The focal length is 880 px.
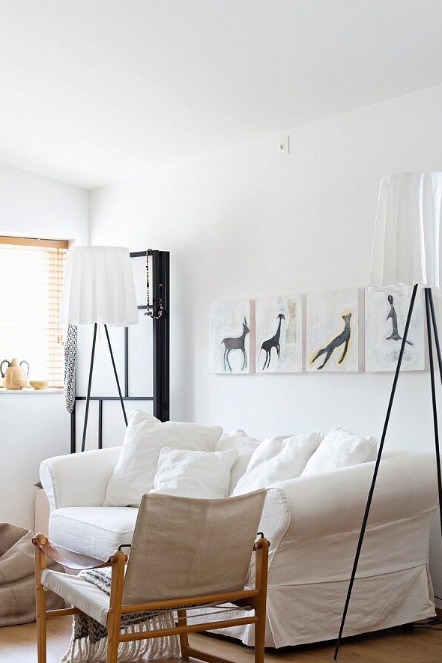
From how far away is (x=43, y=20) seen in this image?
14.1 ft

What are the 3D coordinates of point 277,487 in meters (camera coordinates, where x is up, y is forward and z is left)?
(-0.64, 3.57, -0.23)

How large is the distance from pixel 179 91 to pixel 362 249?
135 centimetres

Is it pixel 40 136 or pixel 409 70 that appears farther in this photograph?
pixel 40 136

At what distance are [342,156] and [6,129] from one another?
2.39 meters

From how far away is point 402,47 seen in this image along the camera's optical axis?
4060mm

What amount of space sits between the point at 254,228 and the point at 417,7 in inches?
78.7

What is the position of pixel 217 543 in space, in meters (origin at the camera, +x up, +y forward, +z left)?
(-0.75, 3.10, 0.01)

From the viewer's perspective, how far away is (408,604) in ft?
13.2

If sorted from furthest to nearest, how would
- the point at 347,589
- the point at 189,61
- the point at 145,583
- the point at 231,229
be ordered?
the point at 231,229, the point at 189,61, the point at 347,589, the point at 145,583

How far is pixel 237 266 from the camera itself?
18.3ft

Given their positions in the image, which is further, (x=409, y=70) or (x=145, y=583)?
(x=409, y=70)

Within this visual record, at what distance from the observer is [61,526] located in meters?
4.64

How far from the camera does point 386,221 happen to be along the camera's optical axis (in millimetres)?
3674

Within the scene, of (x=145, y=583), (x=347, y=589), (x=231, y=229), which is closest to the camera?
(x=145, y=583)

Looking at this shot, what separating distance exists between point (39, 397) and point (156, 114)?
99.3 inches

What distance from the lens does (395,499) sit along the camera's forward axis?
3.84m

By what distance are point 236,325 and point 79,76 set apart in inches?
68.8

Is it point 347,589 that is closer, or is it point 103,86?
point 347,589

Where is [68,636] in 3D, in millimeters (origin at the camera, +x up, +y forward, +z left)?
(-1354, 3862, 677)

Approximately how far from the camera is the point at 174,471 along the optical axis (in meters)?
4.66

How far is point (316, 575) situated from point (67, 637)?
1.14m

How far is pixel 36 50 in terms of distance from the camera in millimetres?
4675
